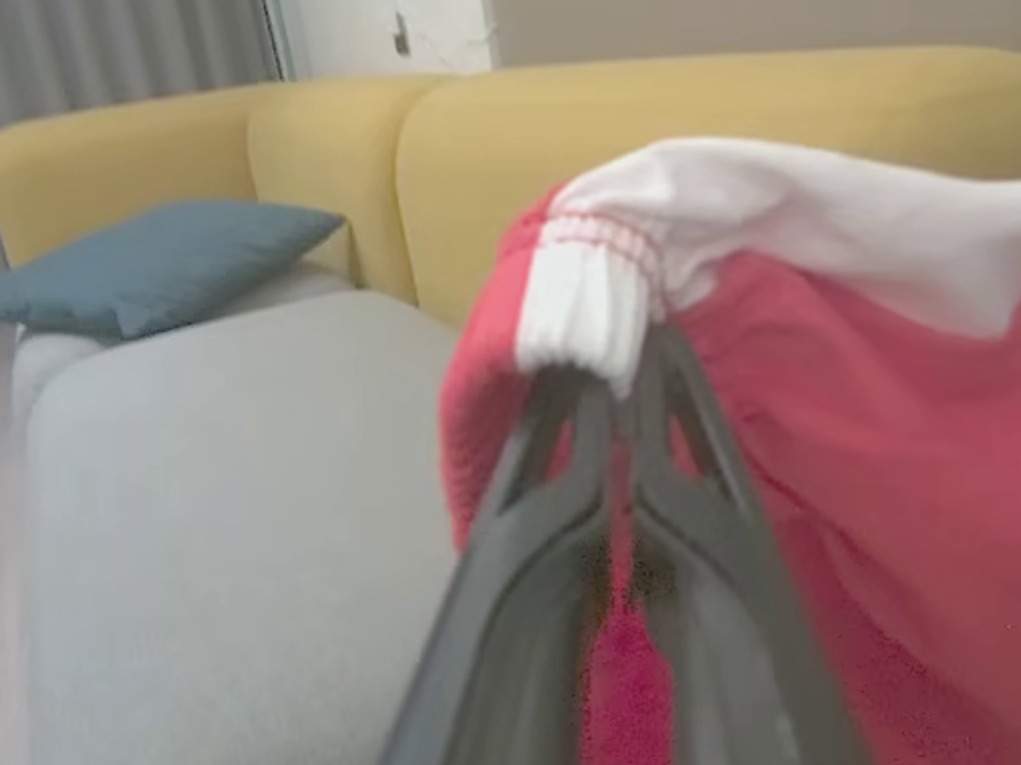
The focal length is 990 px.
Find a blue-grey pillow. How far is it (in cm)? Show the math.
Position in the image: (152, 274)
Edges: (27, 326), (308, 208)
Apparent span = √((308 − 27)² + (326 − 208)²) = 305 px
Physical span ≈ 50.5 cm
Distance from the camera = focal length × physical span ÷ apparent span = 990 × 50.5 ÷ 305 = 163.9 cm
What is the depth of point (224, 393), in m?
1.190
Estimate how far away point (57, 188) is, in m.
2.605
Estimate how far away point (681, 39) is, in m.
1.419
